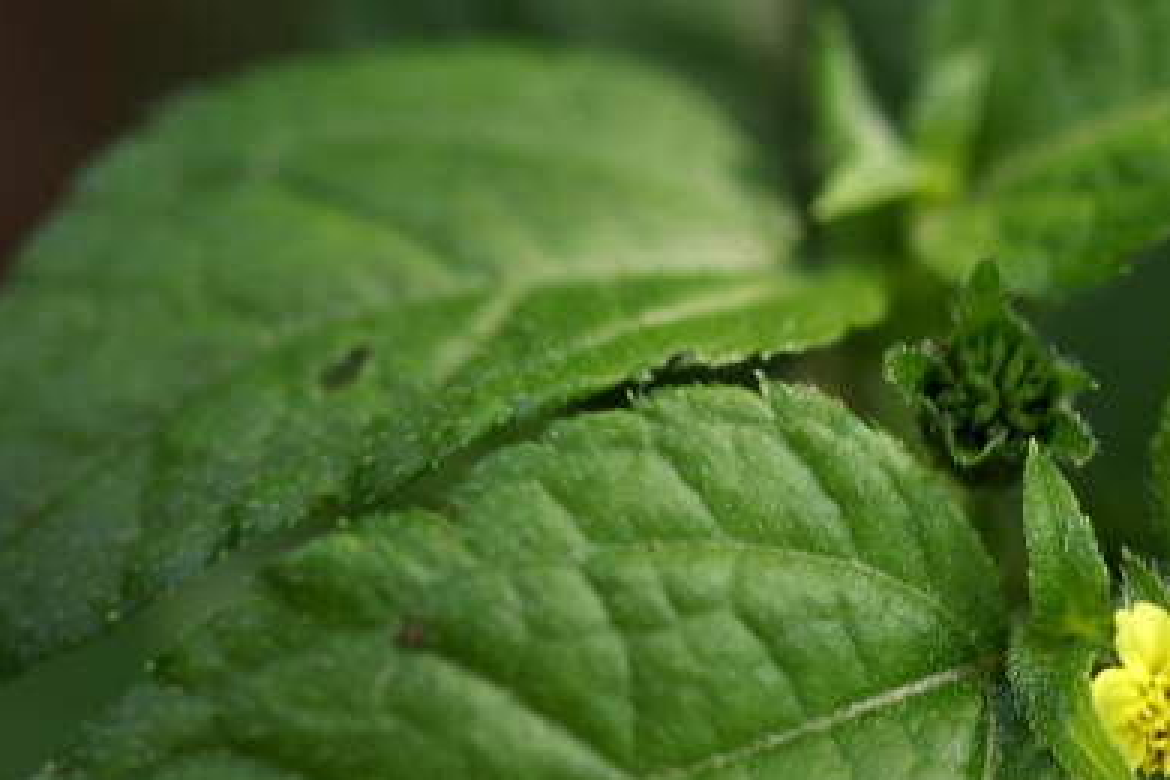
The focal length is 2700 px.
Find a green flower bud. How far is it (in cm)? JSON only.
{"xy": [991, 385], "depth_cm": 13.5}
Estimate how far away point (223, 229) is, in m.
0.152
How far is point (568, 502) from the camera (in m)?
0.122
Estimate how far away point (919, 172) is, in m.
0.160
